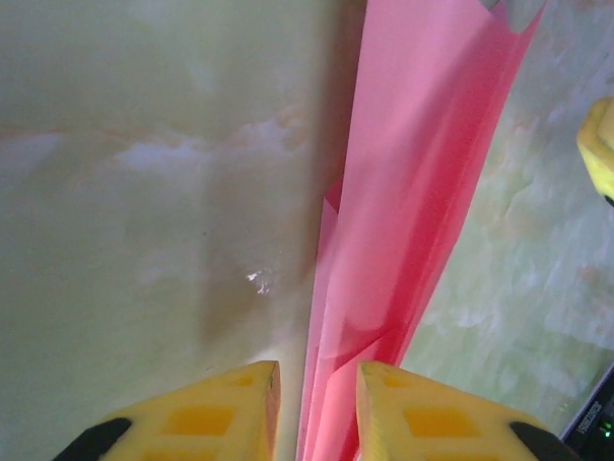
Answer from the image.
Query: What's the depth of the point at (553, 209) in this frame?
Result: 19.9 centimetres.
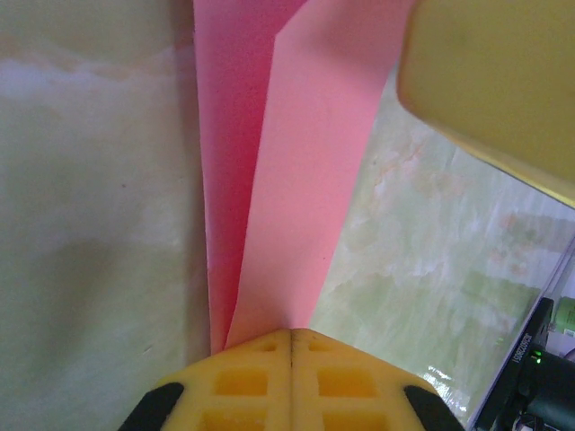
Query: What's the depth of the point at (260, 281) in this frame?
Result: 8.3 centimetres.
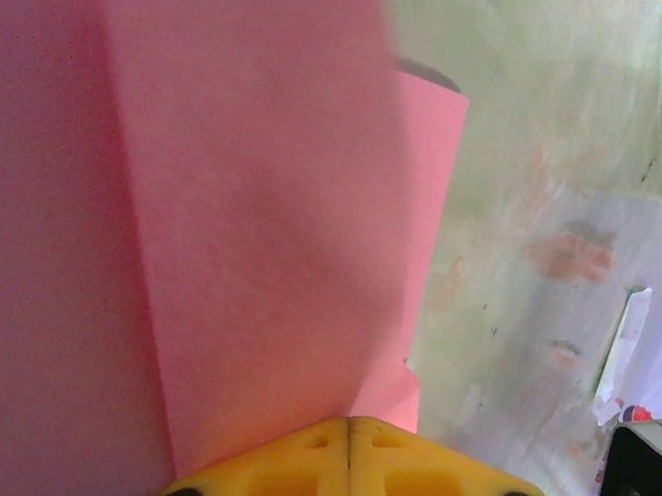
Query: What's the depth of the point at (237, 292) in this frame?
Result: 6.6 centimetres.
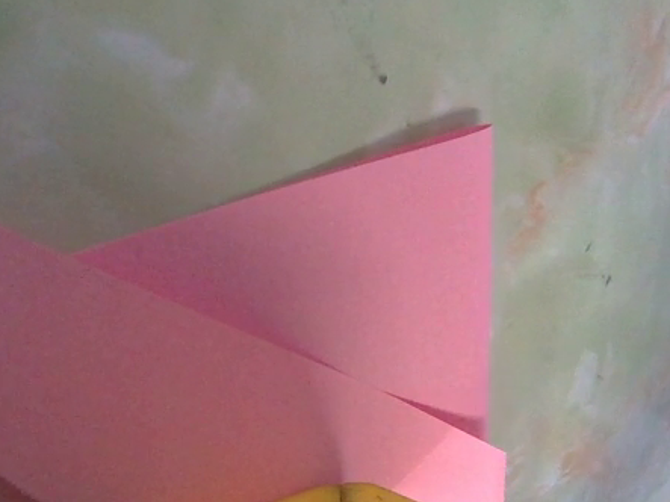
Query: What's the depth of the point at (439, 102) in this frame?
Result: 8.8 centimetres.
